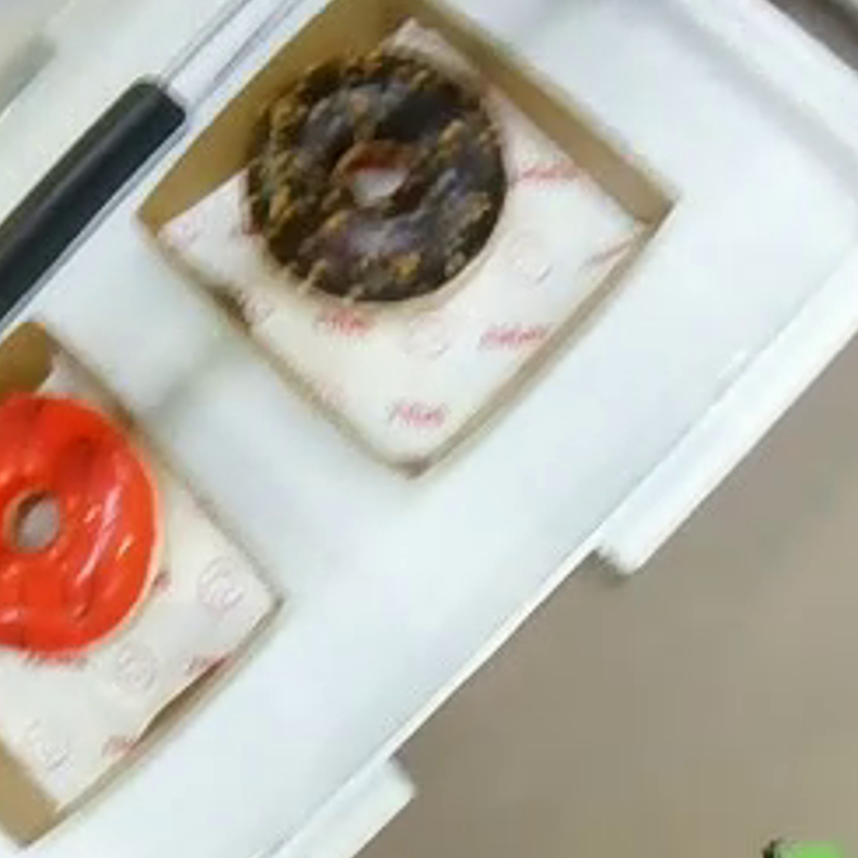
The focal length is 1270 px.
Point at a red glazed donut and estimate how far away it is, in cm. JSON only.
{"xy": [36, 499], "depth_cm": 44.4}
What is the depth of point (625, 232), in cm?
42.7
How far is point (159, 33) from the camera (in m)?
0.274
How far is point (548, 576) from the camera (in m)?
0.414
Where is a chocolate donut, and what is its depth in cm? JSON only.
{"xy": [372, 176], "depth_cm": 42.4}
